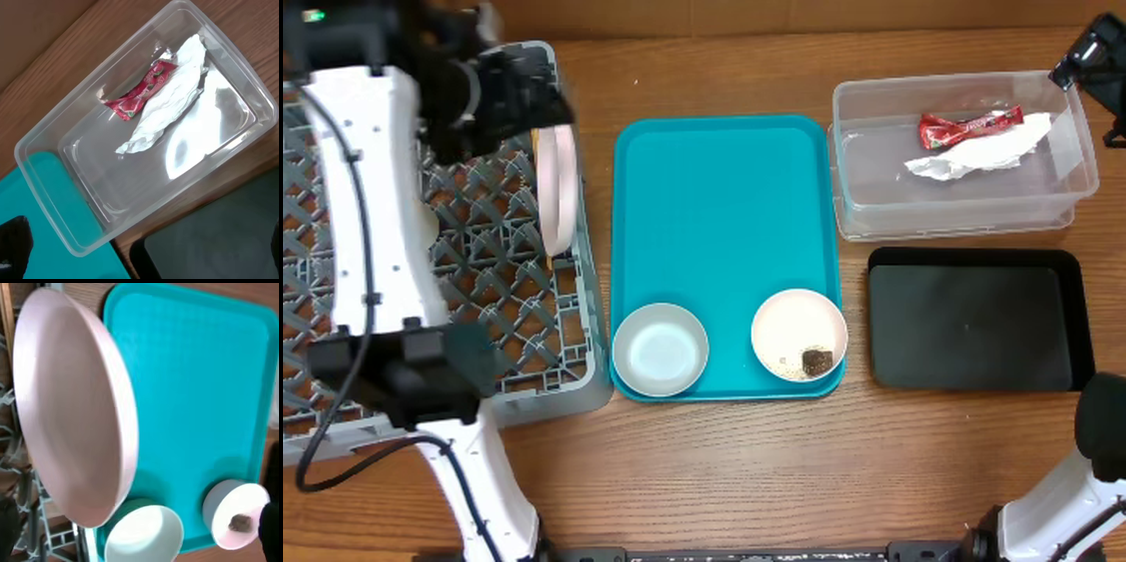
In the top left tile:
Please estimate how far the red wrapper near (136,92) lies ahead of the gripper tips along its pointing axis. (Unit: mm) 303 millimetres
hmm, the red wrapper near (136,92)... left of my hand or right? left
